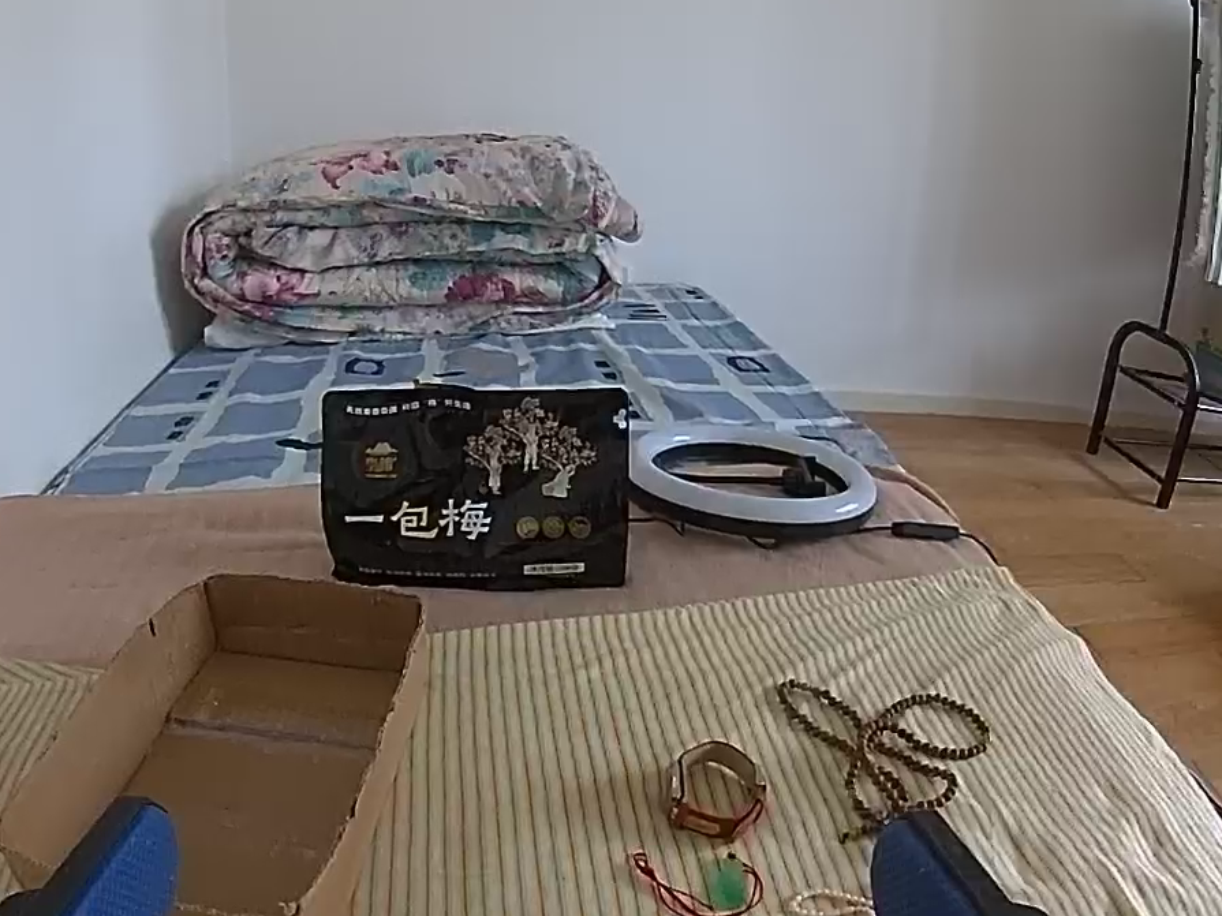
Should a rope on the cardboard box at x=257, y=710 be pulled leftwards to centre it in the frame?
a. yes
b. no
b
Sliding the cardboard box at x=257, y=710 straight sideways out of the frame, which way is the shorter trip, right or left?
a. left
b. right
a
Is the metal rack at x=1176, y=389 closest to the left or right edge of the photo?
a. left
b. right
b
